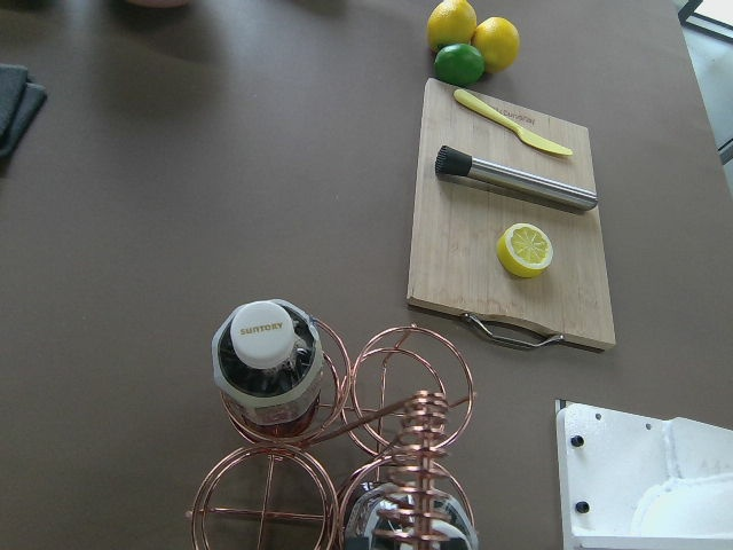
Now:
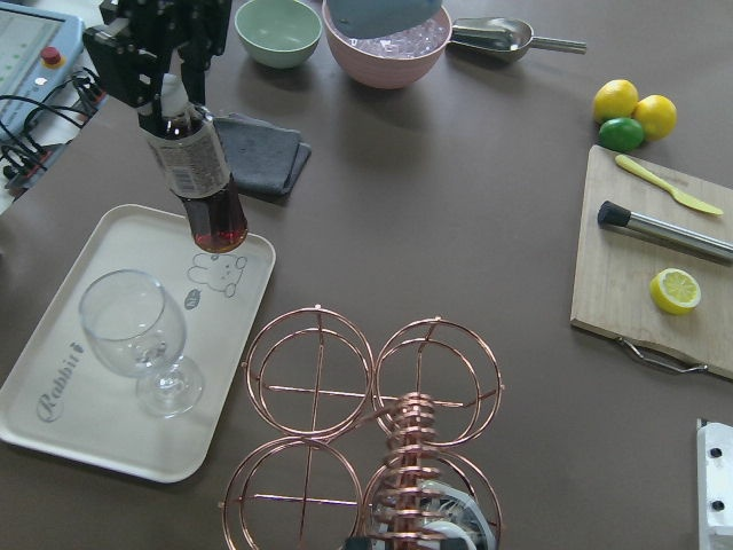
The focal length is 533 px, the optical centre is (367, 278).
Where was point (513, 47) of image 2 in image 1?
out of view
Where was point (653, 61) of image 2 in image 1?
out of view
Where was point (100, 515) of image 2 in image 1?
out of view
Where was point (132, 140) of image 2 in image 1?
out of view
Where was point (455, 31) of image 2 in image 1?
out of view
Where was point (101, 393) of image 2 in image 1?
out of view
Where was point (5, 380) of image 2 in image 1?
out of view
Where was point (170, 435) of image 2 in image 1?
out of view
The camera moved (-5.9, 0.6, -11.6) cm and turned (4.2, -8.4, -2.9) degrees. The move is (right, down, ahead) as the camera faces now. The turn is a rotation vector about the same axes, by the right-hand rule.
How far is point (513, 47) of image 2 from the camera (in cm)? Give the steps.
Match in image 1: out of view, so can't triangulate
Estimated depth ≈ 80.9 cm
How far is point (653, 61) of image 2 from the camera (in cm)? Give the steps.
Match in image 1: out of view, so can't triangulate
Estimated depth ≈ 91.1 cm
